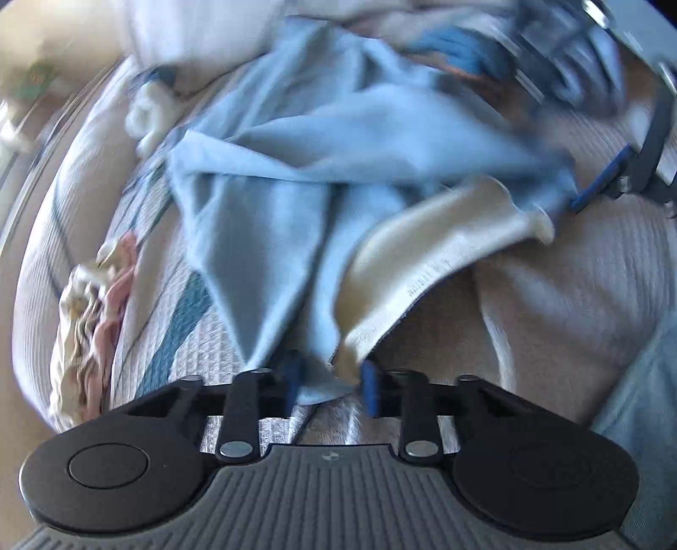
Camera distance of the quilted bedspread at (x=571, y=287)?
It's roughly 142 mm from the lens.
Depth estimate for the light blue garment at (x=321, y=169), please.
204 mm from the camera.
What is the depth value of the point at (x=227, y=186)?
Approximately 235 mm.
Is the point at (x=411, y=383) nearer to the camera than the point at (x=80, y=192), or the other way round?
The point at (x=411, y=383) is closer to the camera.
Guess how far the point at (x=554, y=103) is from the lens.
It's roughly 189 mm from the lens.
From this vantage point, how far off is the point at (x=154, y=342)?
Looks like 236 mm.
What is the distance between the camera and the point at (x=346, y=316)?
164 mm or so.
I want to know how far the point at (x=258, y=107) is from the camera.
Roughly 280 mm.
